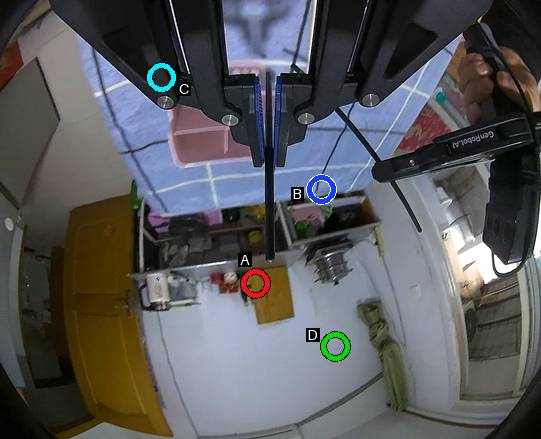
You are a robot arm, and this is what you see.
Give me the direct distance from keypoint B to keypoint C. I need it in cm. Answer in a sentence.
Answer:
The vector from keypoint B to keypoint C has a length of 68.9 cm.
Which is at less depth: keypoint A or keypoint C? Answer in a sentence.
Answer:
Looking at keypoint A and keypoint C, what sits nearer the lens is keypoint C.
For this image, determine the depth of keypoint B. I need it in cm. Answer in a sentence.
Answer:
Seen from the camera, keypoint B lies at a depth of 70.8 cm.
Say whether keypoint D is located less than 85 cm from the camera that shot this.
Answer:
No.
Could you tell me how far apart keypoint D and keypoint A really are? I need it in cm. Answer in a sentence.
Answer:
Measured in 3D, the distance from keypoint D to keypoint A is 89.2 cm.
